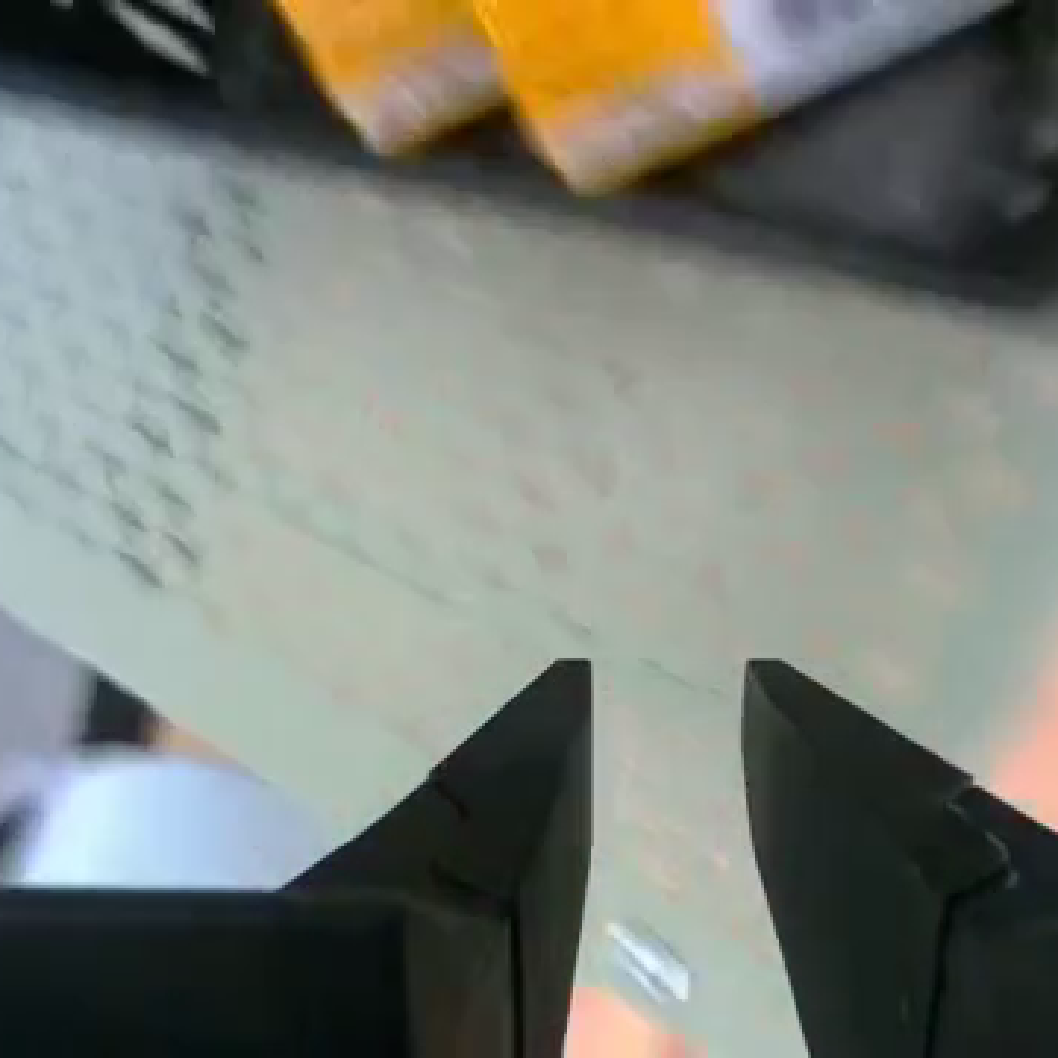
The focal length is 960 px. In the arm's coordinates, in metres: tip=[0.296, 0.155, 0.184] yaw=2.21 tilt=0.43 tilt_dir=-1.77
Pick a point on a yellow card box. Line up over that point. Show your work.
Yellow card box: at (642, 77)
Going straight down, the gripper lands at: (719, 651)
Gap right in the image: about -0.008 m
Gap up in the image: about 0.082 m
Image right, in the arm's axes = (cos(yaw), sin(yaw)) = (cos(2.21), sin(2.21)) = (-0.597, 0.803)
Image up, in the arm's axes = (-sin(yaw), cos(yaw)) = (-0.803, -0.597)
Move = gap right * image right + gap up * image up = -0.008 * (-0.597, 0.803) + 0.082 * (-0.803, -0.597) = (-0.061, -0.055) m
New position = tip + move = (0.296, 0.155) + (-0.061, -0.055) = (0.235, 0.100) m
Length of the move = sqrt((-0.061)^2 + (-0.055)^2) = 0.082 m
Already lined up (within 0.02 m)? 0.082 >= 0.02, so no
